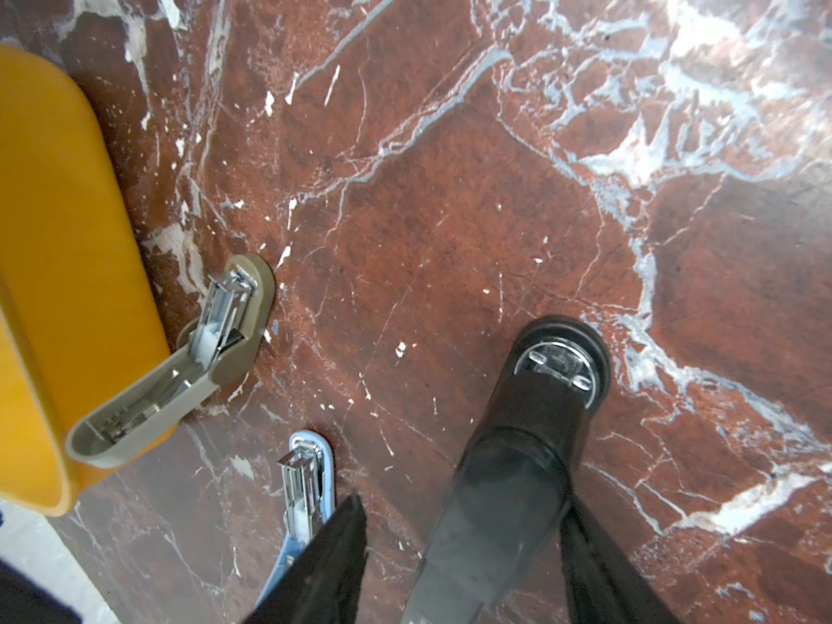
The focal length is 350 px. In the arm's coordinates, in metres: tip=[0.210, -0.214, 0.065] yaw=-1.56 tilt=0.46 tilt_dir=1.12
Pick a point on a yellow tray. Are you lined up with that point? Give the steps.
Yellow tray: at (61, 323)
Spot straight below the gripper: (517, 406)
Offset right in the image ≈ -0.221 m
Offset up in the image ≈ 0.021 m
Image right, in the arm's axes = (cos(yaw), sin(yaw)) = (cos(-1.56), sin(-1.56)) = (0.011, -1.000)
Image up, in the arm's axes = (-sin(yaw), cos(yaw)) = (1.000, 0.011)
Move = offset right * image right + offset up * image up = -0.221 * (0.011, -1.000) + 0.021 * (1.000, 0.011) = (0.019, 0.221) m
Goal = tip + move = (0.210, -0.214) + (0.019, 0.221) = (0.229, 0.007) m
Distance to move = sqrt(0.019^2 + 0.221^2) = 0.222 m
Lined up (within 0.02 m)? 0.222 >= 0.02, so no
